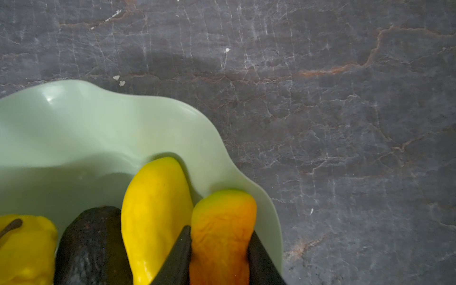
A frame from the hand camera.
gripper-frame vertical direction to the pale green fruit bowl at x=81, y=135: up
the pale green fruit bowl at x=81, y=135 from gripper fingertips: 10.7cm
